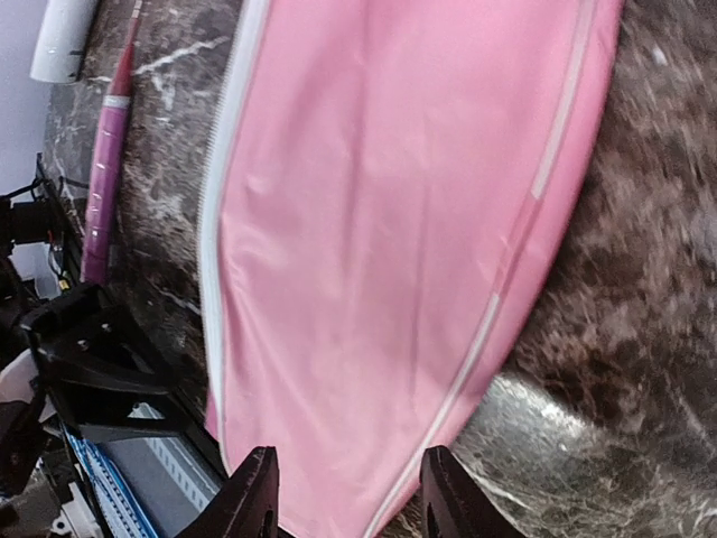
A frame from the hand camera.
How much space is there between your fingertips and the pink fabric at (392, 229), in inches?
3.1 in.
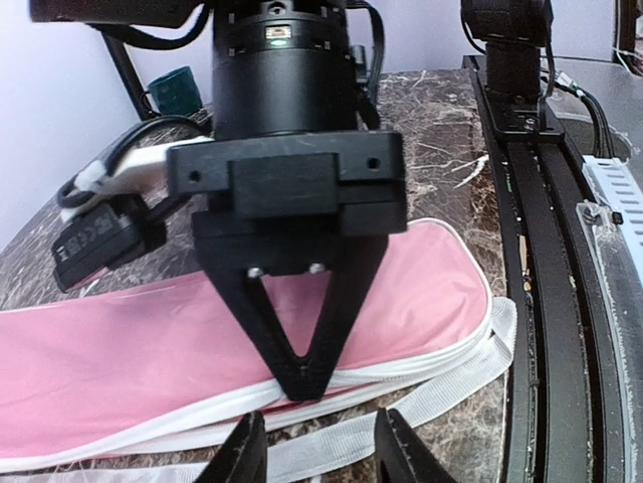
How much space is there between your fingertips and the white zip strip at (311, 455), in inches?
2.3 in.
